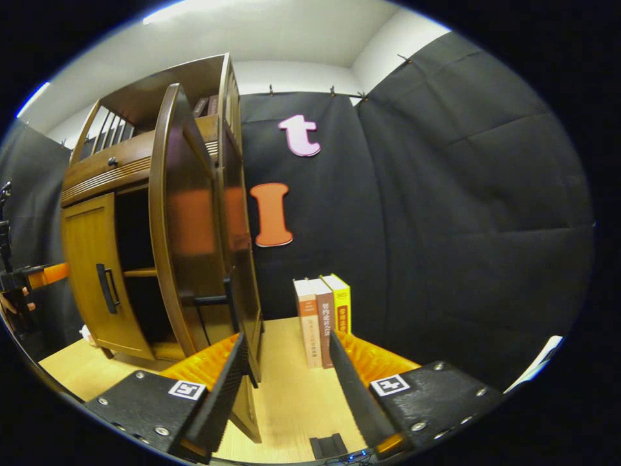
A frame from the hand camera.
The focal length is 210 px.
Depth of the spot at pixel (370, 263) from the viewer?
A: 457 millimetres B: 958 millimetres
B
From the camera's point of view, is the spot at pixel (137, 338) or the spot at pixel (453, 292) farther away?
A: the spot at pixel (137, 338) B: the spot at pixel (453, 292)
B
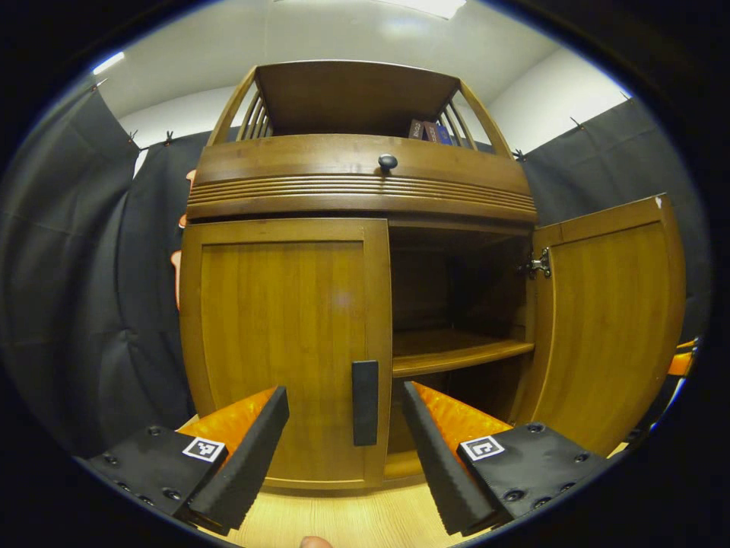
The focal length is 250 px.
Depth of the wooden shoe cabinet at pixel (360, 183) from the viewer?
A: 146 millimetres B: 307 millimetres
B
